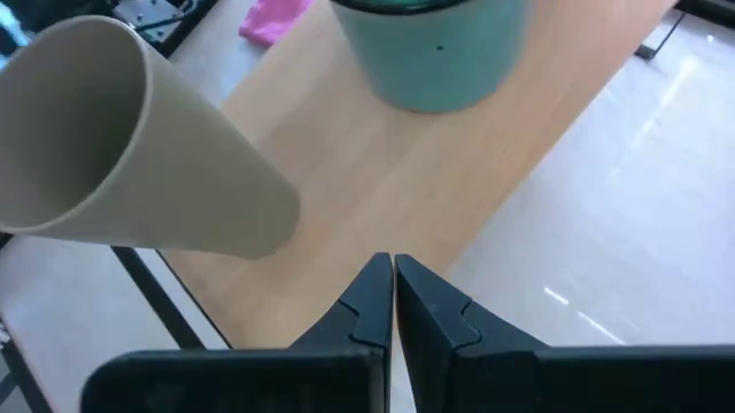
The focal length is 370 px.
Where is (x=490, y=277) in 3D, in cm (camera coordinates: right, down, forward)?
(11.2, 6.3, 33.5)

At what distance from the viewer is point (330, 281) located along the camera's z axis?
219mm

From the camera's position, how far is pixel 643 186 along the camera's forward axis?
0.322m

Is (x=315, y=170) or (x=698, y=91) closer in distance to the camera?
(x=315, y=170)

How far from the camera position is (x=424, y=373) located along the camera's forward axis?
0.075 m

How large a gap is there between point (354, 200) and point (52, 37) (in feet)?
0.493

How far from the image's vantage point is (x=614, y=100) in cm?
34.7

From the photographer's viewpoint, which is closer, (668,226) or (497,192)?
(497,192)

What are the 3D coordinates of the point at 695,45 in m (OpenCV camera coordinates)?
(0.304, -0.151, 0.342)

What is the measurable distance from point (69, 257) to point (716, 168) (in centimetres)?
69.3

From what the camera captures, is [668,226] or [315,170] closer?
[315,170]

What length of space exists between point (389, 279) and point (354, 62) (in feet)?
0.651

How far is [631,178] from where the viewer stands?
0.326 m

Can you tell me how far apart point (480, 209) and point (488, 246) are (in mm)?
148

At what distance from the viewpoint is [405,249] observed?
21.0 cm

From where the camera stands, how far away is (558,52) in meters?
0.217

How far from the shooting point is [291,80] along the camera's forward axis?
0.850 feet

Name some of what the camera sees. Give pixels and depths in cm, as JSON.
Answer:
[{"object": "teal mug", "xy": [436, 52], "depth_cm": 16.6}, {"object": "cup", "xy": [126, 161], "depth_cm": 10.9}]
